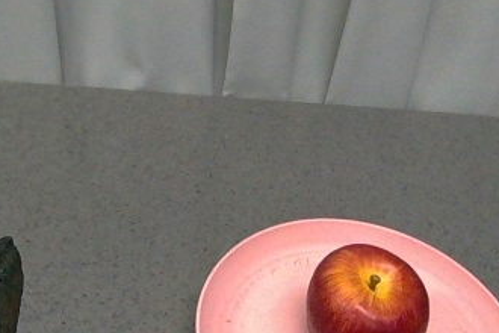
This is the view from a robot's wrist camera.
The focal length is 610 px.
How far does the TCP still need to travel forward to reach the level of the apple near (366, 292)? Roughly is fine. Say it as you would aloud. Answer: eight inches
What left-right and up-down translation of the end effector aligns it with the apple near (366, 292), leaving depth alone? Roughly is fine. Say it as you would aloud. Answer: right: three inches; down: eight inches
